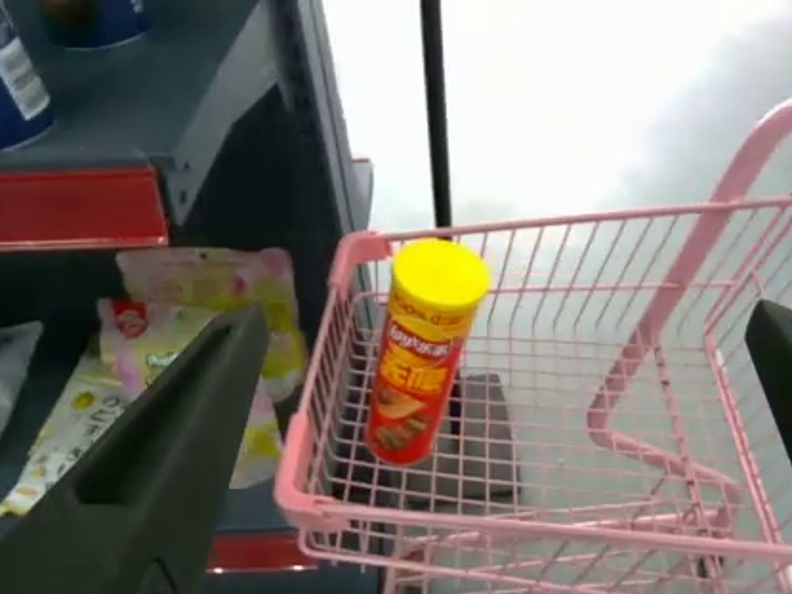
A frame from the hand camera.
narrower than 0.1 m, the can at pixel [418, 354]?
Yes.

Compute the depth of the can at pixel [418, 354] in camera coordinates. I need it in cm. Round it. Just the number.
46

